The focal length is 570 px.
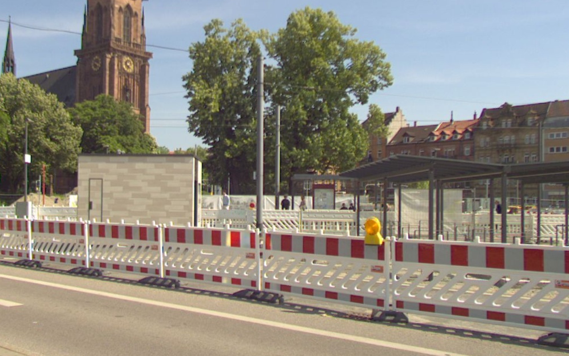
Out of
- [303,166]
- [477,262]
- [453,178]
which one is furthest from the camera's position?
[303,166]

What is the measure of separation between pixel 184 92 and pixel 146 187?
44358 mm

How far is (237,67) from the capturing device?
63603 millimetres

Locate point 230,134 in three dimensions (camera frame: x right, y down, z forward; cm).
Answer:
(-582, -450, 6114)

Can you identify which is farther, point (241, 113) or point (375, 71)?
point (241, 113)

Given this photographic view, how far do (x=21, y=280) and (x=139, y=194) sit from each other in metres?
7.29

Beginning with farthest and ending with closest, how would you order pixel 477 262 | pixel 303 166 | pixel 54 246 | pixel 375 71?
pixel 375 71 → pixel 303 166 → pixel 54 246 → pixel 477 262

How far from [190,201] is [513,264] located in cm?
1156

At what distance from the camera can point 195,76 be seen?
6104cm

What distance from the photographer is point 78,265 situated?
11.5 metres

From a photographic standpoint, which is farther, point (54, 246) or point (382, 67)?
point (382, 67)

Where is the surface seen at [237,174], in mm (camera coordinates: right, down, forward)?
(-5141, -396, 61666)

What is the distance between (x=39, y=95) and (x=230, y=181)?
26.2 meters

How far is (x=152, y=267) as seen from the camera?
41.3 feet

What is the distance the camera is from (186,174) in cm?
1736

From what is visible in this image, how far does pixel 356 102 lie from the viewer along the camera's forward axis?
59.7 m

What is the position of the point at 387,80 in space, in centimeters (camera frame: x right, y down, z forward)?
(970, -911, 5744)

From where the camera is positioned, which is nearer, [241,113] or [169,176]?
[169,176]

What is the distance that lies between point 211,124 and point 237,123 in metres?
5.17

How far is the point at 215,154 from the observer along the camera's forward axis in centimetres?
5774

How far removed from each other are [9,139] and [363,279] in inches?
2567

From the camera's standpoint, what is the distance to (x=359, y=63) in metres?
58.7

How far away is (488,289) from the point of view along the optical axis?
10403 millimetres
